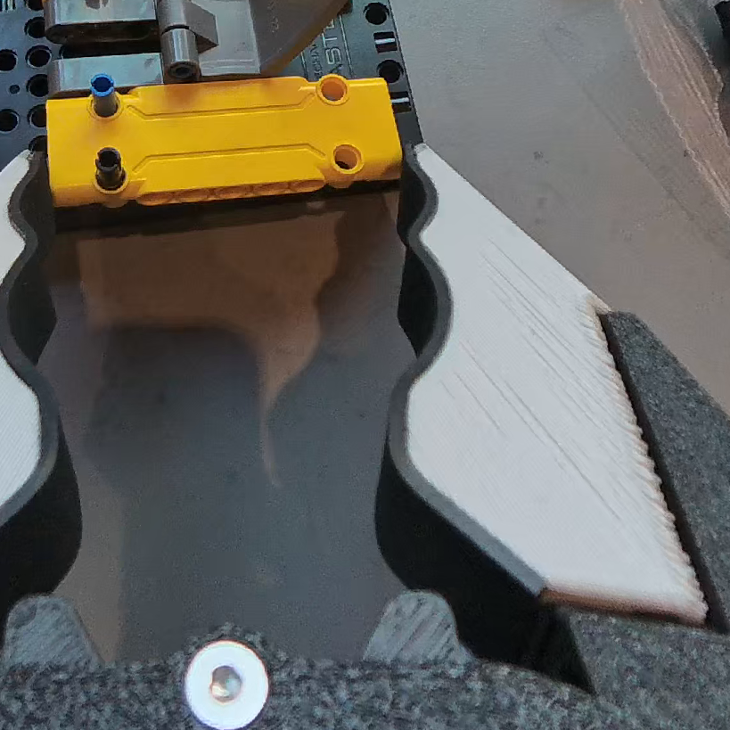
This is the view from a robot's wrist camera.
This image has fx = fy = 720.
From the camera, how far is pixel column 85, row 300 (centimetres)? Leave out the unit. 16.4
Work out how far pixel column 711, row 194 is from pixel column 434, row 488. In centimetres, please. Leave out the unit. 15.1
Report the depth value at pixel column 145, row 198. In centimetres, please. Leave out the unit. 13.4
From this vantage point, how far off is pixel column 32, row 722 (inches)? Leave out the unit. 2.0
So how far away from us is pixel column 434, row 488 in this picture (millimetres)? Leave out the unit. 77
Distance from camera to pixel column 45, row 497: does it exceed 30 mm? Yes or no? yes
